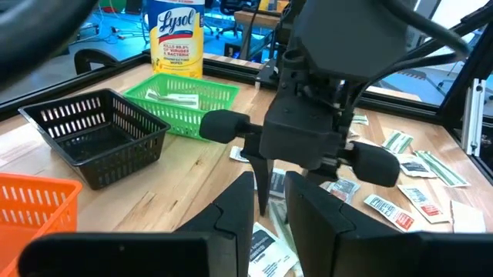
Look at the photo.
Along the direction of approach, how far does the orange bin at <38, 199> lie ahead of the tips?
~9.0 cm
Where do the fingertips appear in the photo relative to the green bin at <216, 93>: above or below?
Below
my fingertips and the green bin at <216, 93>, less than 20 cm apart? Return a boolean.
False
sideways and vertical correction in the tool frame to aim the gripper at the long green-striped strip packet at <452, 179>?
29.9 cm right; 12.8 cm down
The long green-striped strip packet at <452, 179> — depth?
~37.4 cm
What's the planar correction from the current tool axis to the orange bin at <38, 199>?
19.5 cm left; 6.8 cm down
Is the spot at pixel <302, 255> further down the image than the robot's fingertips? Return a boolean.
True
